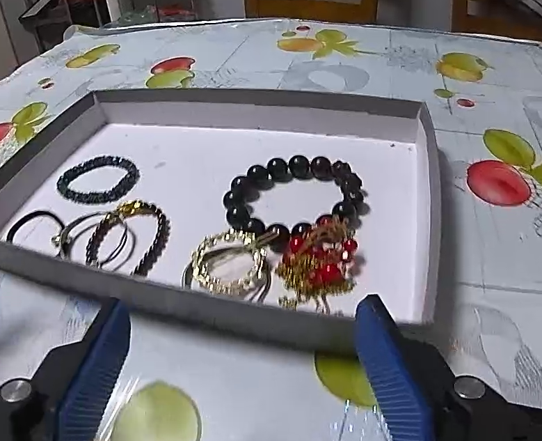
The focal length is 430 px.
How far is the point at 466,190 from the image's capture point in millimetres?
278

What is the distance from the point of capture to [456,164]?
0.301m

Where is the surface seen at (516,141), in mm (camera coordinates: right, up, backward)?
(212, 65, -320)

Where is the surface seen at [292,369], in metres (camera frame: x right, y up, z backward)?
(0.011, -0.070, -0.192)

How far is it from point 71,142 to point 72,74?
22.6cm

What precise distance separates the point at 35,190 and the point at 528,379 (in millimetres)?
359

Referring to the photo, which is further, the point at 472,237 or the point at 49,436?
the point at 472,237

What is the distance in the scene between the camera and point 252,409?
0.585 ft

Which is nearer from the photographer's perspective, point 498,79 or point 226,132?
point 226,132

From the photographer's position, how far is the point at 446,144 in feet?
1.057

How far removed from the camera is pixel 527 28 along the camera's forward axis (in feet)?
2.964

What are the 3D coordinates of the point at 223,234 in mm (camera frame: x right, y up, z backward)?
(-27, -8, -245)

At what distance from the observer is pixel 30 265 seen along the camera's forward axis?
0.221m

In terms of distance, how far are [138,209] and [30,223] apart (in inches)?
3.41

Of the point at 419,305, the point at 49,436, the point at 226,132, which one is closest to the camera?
the point at 49,436

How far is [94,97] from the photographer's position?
36.4 centimetres

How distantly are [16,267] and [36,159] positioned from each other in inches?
4.57

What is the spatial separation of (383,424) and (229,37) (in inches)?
20.16

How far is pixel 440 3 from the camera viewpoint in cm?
109.8

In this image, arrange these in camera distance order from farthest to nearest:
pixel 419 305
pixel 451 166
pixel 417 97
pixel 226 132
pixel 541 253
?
1. pixel 417 97
2. pixel 226 132
3. pixel 451 166
4. pixel 541 253
5. pixel 419 305

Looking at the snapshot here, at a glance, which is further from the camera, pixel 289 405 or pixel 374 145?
pixel 374 145

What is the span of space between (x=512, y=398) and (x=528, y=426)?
12.6 centimetres

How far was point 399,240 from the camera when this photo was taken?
245 millimetres
